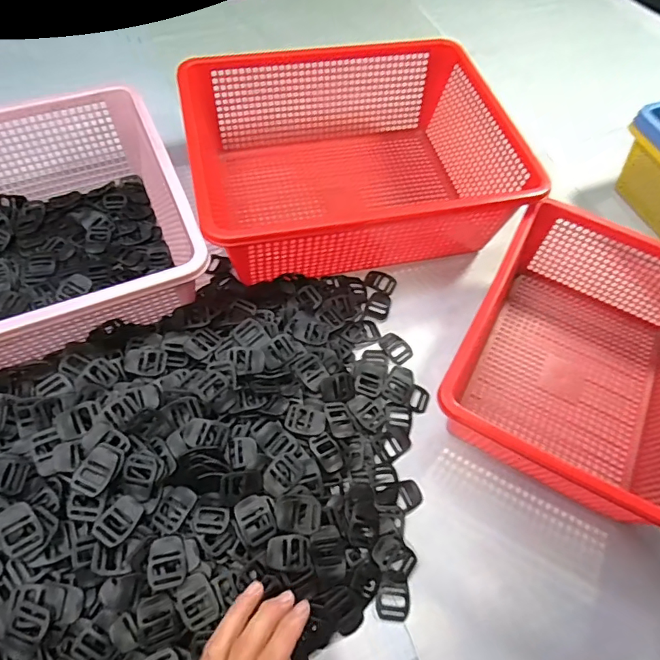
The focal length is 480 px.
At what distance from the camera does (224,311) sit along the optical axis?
0.526 m

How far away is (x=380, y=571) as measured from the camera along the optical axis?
43.3 centimetres

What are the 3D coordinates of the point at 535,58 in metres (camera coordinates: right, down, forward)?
(0.379, -0.499, 0.888)

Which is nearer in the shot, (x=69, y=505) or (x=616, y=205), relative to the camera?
(x=69, y=505)

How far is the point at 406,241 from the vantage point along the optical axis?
56.8 cm

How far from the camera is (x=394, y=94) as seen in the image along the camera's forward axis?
0.715 meters

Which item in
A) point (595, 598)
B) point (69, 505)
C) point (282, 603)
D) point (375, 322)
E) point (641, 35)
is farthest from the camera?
point (641, 35)

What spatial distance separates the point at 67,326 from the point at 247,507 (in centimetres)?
23.7

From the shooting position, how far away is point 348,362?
531 mm

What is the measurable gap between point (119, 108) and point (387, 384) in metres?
0.459

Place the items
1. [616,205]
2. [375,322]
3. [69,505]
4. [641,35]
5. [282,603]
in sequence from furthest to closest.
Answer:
[641,35], [616,205], [375,322], [69,505], [282,603]

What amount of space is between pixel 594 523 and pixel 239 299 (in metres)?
0.429

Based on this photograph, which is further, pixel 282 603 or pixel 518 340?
pixel 518 340

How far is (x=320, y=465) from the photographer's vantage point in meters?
0.451

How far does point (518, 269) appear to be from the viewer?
61.0cm

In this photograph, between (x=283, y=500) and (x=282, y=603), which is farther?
(x=283, y=500)

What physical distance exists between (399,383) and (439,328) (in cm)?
9.7

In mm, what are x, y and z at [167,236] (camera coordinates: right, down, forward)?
(-213, -122, 630)

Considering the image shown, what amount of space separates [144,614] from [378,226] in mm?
417

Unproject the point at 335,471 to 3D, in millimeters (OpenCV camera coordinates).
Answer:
(5, 134, 455)

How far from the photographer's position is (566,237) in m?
0.565

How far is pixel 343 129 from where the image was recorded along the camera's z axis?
0.744m

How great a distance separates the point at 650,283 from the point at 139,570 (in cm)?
60.0
